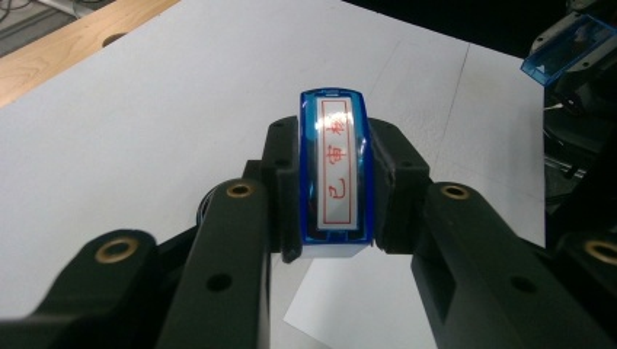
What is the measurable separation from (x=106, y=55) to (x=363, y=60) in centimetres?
30.3

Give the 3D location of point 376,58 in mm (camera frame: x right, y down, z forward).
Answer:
(88, -151, 409)

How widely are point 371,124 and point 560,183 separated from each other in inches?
55.07

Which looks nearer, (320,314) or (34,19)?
(320,314)

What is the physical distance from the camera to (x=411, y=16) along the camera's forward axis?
1.721 feet

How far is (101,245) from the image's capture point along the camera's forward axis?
0.062 metres

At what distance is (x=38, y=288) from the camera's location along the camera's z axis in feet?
0.686

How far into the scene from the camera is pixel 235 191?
8.1cm

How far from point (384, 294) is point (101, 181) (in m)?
0.246

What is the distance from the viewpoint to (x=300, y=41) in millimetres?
412

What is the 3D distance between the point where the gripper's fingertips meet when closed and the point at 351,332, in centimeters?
15.7

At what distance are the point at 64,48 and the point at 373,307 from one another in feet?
1.497

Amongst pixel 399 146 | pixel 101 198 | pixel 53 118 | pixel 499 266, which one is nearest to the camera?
pixel 499 266

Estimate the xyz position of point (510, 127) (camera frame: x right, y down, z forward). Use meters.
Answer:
(0.232, -0.055, 0.361)

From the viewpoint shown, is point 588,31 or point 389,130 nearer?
point 389,130

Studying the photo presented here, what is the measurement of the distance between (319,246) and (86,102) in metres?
0.321

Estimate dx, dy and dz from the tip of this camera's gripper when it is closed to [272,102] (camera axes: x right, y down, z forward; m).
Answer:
(-0.043, -0.073, 0.232)

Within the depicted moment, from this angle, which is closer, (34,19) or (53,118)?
(53,118)

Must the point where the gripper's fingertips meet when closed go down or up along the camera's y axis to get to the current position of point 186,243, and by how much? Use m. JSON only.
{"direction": "down", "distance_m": 0.021}

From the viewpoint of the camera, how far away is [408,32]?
1.493ft

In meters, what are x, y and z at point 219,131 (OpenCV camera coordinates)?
(-0.087, -0.042, 0.308)

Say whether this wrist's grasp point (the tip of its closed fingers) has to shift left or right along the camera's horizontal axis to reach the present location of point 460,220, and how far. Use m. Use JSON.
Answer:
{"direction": "right", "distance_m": 0.029}

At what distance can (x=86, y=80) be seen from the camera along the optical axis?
1.079 ft

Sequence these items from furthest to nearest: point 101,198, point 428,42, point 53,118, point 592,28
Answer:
point 428,42
point 53,118
point 101,198
point 592,28

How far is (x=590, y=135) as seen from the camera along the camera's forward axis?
0.735 meters

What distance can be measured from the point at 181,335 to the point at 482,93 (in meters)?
0.436

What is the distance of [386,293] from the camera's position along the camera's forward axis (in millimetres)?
233
